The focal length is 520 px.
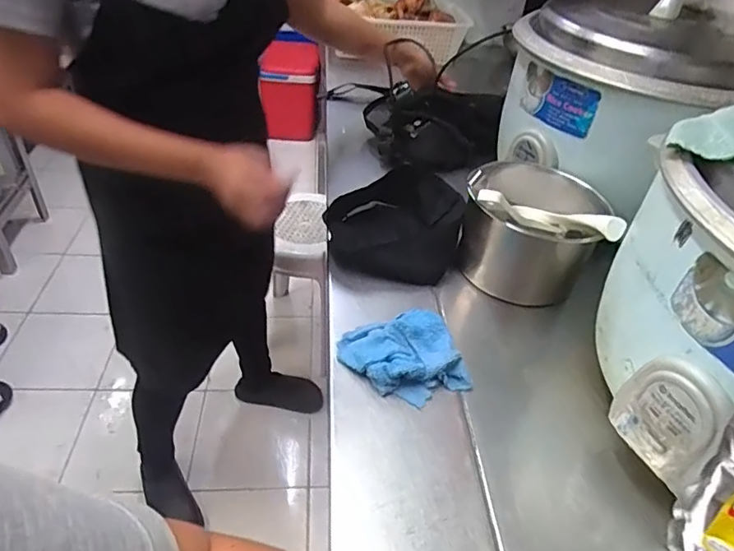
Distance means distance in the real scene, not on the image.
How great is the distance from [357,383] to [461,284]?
0.821 ft

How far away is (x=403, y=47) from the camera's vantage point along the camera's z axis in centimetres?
107.9

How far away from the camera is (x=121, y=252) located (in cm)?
82.5

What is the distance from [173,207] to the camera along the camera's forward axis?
765 millimetres

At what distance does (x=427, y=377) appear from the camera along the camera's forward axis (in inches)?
22.58

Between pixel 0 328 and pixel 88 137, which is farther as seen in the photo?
pixel 0 328

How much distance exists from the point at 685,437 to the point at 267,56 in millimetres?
2472

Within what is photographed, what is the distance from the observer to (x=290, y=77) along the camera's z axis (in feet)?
8.404

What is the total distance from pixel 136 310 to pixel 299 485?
66.8 cm

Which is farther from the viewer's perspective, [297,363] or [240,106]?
[297,363]

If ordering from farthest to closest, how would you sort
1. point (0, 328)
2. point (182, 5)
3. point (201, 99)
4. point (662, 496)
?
1. point (0, 328)
2. point (201, 99)
3. point (182, 5)
4. point (662, 496)

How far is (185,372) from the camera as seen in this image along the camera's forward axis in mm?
1047

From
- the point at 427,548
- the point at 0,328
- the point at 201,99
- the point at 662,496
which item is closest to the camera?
the point at 427,548

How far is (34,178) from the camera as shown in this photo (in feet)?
7.470

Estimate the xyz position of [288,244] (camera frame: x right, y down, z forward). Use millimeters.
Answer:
(-204, -80, 1351)

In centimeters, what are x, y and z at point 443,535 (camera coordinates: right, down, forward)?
(6.7, 22.7, 45.6)

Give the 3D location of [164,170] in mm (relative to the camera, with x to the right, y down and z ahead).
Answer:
(-276, -143, 715)

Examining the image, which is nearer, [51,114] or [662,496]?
[662,496]

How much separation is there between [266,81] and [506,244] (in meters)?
2.236

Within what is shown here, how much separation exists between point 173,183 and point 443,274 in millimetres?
397

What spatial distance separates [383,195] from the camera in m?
0.830

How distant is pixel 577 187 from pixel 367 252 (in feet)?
0.973

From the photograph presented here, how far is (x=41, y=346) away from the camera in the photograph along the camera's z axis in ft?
5.342
